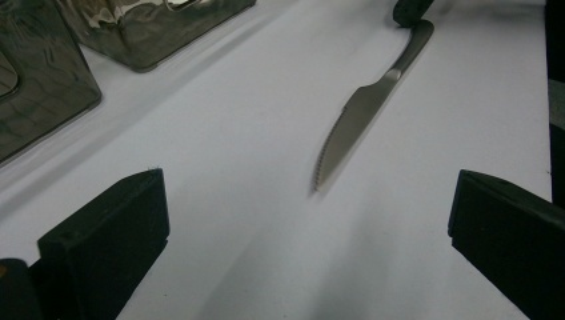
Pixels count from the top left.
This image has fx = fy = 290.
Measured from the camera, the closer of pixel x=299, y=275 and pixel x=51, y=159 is pixel x=299, y=275.
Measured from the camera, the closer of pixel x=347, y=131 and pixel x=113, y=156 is pixel x=113, y=156.
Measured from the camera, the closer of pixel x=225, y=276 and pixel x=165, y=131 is pixel x=225, y=276.
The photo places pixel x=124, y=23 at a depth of 18 cm.
